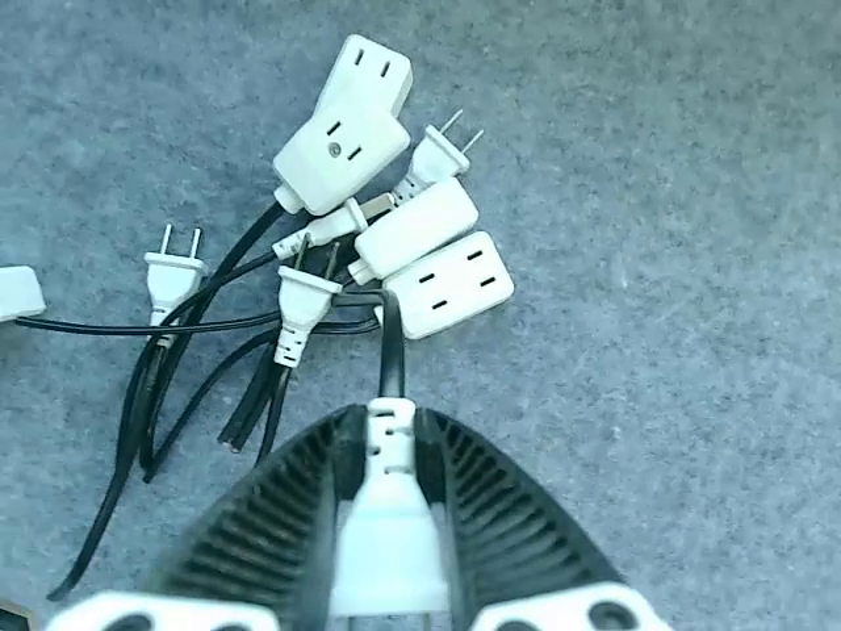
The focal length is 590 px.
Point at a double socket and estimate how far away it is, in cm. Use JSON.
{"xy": [454, 281], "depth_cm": 23.9}
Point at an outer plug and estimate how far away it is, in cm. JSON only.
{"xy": [172, 270], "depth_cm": 23.6}
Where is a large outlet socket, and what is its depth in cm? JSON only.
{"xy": [344, 111], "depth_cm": 22.9}
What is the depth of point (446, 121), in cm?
26.4
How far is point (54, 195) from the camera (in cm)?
26.2
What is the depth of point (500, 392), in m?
0.256
